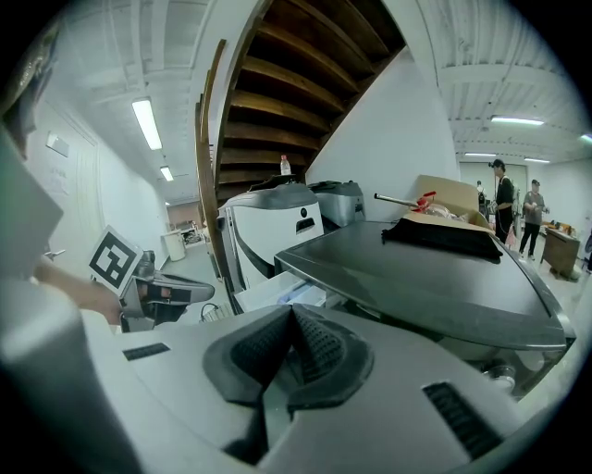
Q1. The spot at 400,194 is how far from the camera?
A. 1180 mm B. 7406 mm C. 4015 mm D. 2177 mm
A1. A

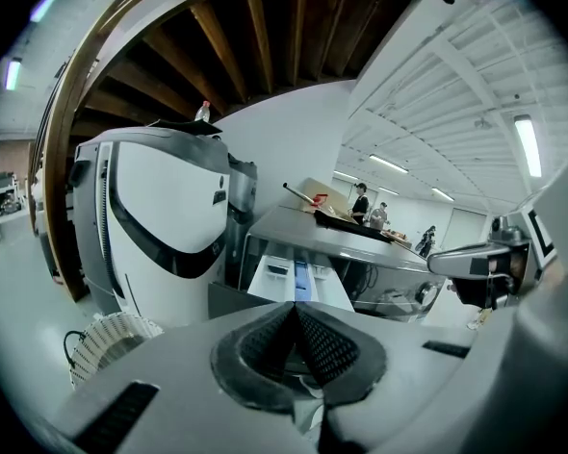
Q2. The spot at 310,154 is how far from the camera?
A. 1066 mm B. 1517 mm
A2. B

